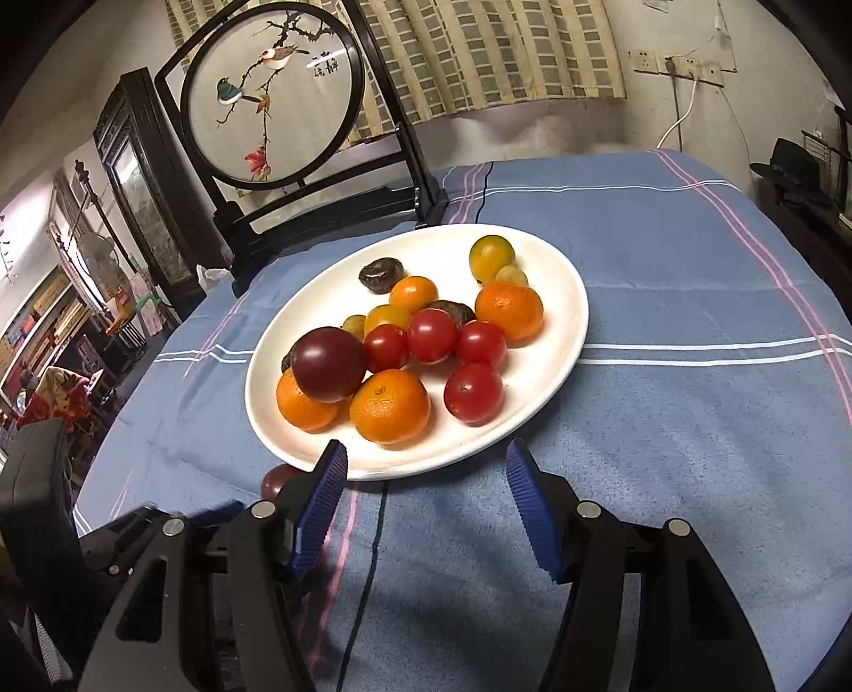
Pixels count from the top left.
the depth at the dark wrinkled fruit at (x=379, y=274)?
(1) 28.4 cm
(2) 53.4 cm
1

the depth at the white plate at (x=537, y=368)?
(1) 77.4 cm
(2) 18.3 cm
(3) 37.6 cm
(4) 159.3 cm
2

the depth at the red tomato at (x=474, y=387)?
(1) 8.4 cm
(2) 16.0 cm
2

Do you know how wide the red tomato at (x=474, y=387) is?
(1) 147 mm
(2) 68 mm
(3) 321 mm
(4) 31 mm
4

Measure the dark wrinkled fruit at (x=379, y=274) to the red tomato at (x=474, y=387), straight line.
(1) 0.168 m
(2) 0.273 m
1

